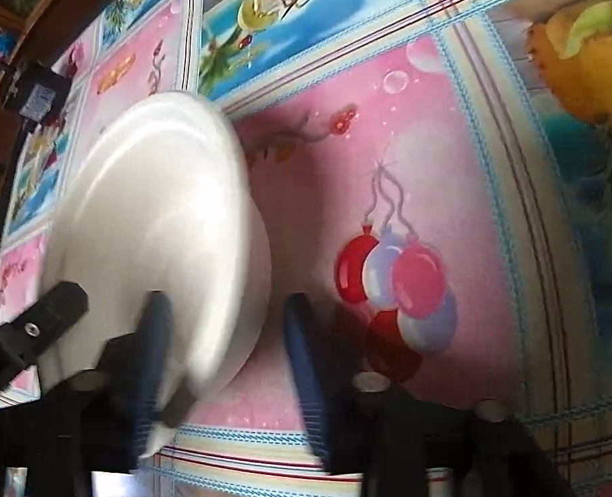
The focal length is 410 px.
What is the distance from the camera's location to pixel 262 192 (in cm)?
15.5

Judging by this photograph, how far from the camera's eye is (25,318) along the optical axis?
0.420 feet

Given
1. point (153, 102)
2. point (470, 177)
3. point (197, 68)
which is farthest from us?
point (197, 68)

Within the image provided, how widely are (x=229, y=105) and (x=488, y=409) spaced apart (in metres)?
0.161

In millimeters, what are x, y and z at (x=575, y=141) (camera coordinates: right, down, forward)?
(77, -26, 95)

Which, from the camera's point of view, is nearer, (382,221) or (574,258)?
(574,258)

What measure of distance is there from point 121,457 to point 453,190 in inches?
4.19

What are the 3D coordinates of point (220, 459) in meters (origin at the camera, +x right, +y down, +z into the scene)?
(-0.027, 0.076, 0.132)

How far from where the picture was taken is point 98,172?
0.151 meters

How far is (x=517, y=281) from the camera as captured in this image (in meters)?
0.098

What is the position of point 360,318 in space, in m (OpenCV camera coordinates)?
(0.016, 0.021, 0.121)

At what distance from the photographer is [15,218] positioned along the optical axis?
1.076 feet

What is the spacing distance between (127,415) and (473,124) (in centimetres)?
11.8

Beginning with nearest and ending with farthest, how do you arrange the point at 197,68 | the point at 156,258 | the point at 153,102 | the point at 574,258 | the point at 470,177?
the point at 574,258 < the point at 470,177 < the point at 153,102 < the point at 156,258 < the point at 197,68

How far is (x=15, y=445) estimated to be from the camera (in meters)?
0.060

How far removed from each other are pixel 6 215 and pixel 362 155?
1.319 ft

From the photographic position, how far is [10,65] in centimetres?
94.8

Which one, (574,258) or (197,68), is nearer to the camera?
(574,258)

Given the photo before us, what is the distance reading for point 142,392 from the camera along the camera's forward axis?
0.262ft

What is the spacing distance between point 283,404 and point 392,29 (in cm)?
13.8

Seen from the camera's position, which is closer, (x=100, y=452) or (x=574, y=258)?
(x=100, y=452)

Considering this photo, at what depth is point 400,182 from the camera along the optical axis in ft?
0.408

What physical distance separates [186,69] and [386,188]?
151 mm
